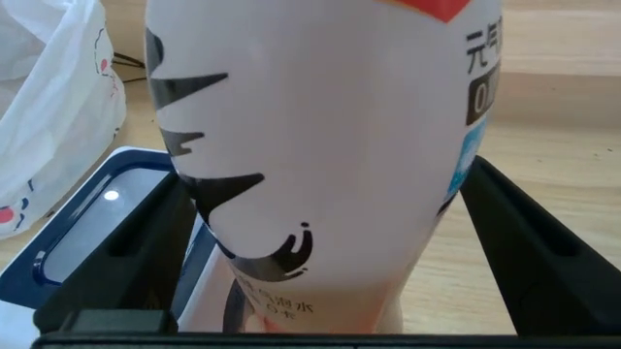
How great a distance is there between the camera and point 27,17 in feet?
1.03

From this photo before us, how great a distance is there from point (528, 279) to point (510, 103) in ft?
1.08

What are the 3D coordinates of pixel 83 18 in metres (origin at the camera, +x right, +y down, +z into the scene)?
(-0.168, -0.117, 0.238)

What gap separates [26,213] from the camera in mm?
232

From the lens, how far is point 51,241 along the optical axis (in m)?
0.15

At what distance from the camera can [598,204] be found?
9.37 inches

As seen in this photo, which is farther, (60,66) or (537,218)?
(60,66)

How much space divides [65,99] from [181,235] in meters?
0.20

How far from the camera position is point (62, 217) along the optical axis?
15.9 cm

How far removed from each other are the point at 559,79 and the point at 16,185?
1.776ft

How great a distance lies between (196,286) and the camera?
12.7cm

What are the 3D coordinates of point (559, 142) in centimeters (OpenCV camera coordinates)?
(23.5, -2.9, 29.2)

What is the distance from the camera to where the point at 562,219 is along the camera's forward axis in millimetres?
231

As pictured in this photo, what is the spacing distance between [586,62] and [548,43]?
0.05 m

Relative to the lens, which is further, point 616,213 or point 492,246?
point 616,213

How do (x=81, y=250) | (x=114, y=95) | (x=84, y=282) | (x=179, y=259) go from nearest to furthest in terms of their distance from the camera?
1. (x=84, y=282)
2. (x=179, y=259)
3. (x=81, y=250)
4. (x=114, y=95)

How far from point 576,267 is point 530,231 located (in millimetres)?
13

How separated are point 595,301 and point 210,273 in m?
0.12

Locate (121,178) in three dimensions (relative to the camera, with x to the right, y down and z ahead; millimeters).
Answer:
(-103, 3, 176)

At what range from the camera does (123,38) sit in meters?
0.47

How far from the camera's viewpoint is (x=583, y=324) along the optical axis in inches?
2.53

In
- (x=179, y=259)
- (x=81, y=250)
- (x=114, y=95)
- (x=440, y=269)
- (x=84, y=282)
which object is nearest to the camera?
(x=84, y=282)

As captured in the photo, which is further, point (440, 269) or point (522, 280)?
point (440, 269)
